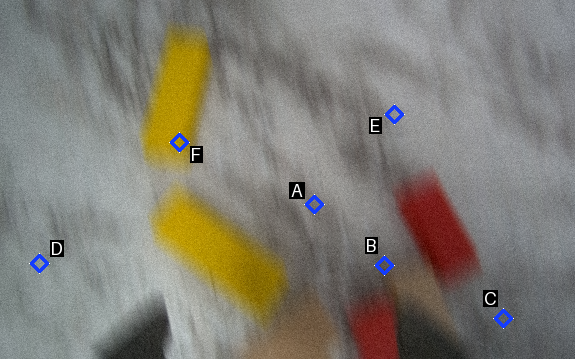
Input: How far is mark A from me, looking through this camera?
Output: Around 179 millimeters
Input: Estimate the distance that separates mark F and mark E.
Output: Around 172 millimeters
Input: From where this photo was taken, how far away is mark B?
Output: Around 175 millimeters
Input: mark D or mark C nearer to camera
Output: Mark D
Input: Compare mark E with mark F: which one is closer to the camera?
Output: Mark F
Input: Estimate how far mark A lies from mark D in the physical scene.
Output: Around 193 millimeters
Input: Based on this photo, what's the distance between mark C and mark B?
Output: Around 92 millimeters
